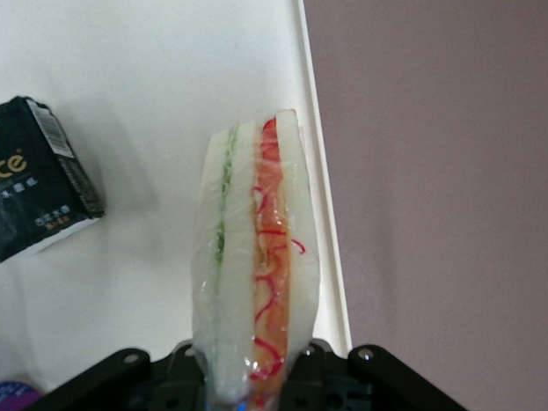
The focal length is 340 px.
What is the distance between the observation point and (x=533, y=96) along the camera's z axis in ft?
0.737

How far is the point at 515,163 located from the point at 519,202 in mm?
27

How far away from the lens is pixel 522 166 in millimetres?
225

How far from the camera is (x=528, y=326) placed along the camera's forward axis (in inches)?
8.96

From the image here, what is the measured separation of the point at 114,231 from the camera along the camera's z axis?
207 mm

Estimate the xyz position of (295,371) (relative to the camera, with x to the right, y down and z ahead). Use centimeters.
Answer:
(0.6, 4.8, 9.8)

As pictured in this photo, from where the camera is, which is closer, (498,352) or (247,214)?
(247,214)

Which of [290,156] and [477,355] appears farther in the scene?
[477,355]

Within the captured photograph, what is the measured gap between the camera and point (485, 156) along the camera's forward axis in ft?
0.732

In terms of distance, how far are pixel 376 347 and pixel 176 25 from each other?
0.677 ft

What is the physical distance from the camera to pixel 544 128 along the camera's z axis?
22.5cm

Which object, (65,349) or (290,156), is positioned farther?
(65,349)

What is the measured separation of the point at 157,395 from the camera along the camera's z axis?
0.268ft

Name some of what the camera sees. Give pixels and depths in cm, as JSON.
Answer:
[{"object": "black carton", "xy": [40, 191], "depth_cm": 17.4}, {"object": "sandwich", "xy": [255, 275], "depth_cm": 11.5}]

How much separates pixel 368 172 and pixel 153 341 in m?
0.172

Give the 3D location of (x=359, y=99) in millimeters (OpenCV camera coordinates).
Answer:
(55, -68, 217)

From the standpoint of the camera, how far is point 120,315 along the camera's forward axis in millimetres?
208

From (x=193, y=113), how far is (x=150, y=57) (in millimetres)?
43
